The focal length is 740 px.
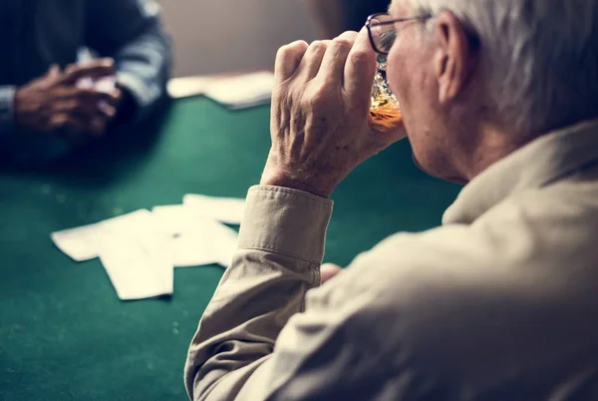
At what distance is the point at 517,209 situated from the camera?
69 centimetres

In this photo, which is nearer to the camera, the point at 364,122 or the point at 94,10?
the point at 364,122

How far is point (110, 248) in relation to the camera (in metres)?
1.44

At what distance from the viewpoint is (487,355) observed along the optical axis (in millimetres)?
651

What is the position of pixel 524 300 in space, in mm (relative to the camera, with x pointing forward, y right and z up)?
(643, 196, -87)

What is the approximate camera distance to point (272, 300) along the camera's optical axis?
93 centimetres

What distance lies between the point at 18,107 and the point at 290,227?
4.06ft

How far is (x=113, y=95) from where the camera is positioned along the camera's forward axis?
204cm

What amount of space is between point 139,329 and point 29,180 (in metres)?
0.71

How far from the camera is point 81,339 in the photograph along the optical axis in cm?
116

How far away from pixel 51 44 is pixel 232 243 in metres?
1.20

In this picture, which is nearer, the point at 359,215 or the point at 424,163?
the point at 424,163

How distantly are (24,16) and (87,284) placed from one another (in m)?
1.18

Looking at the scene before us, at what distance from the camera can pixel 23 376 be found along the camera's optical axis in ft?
3.51

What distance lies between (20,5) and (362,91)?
59.9 inches

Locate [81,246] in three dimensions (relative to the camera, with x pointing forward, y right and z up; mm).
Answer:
(1435, -423, -90)

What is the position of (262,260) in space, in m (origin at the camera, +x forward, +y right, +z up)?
(0.95, -0.05, -0.08)

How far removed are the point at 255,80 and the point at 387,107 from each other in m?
1.38

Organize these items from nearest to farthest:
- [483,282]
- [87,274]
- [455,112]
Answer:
[483,282]
[455,112]
[87,274]

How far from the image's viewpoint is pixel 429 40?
81 centimetres

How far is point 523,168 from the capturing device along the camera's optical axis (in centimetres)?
72

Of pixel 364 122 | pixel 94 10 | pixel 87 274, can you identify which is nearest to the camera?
pixel 364 122
